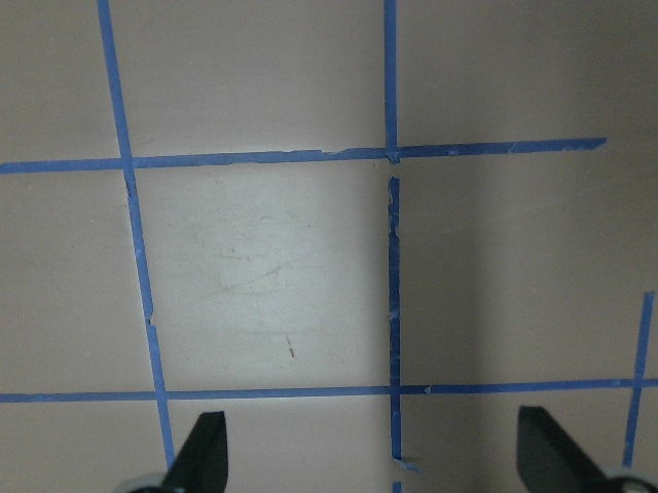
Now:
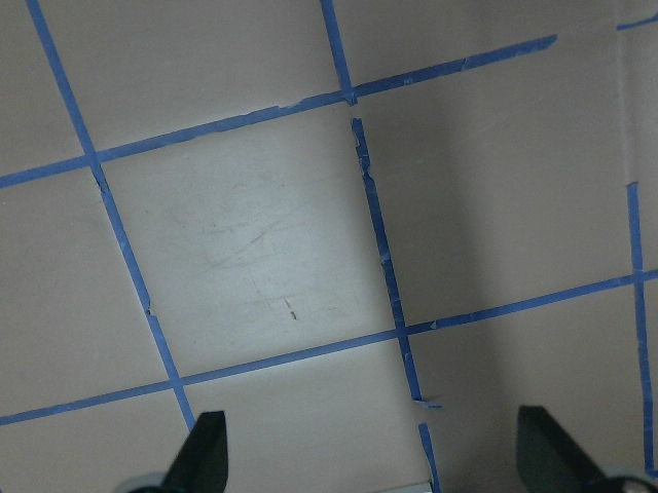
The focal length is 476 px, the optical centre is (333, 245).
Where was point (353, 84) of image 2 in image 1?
[398, 145]
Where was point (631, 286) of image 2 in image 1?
[629, 389]
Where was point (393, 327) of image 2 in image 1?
[387, 383]
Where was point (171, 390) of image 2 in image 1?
[154, 402]
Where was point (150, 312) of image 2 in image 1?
[150, 322]
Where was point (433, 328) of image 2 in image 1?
[426, 392]
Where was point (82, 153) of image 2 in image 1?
[118, 156]
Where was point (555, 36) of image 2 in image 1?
[604, 139]
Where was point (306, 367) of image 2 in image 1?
[293, 405]
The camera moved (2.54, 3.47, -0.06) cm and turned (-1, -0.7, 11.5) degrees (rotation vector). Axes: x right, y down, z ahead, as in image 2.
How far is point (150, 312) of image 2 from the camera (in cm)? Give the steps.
Match in image 1: (150, 322)
Lens distortion: small
Corrected for the turn = (150, 322) rotated by (1, 0.7, -11.5) degrees = (175, 347)
Shift in y = 347 - 312 = 35 px
Pixels from centre = 347 - 245 = 102 px
Depth = (focal length * move down - pixels from centre * move ahead) / shift = (476 * 3.47 - 102 * (-0.06)) / 35 = (1651.72 - (-6.12)) / 35 = 1657.84 / 35 = 47.4 cm
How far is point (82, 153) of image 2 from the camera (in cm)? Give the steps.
Match in image 1: (118, 156)
Lens distortion: small
Corrected for the turn = (118, 156) rotated by (1, 0.7, -11.5) degrees = (110, 192)
Shift in y = 192 - 153 = 39 px
Pixels from centre = 192 - 245 = -53 px
Depth = (focal length * move down - pixels from centre * move ahead) / shift = (476 * 3.47 - (-53) * (-0.06)) / 39 = (1651.72 - 3.18) / 39 = 1648.54 / 39 = 42.3 cm
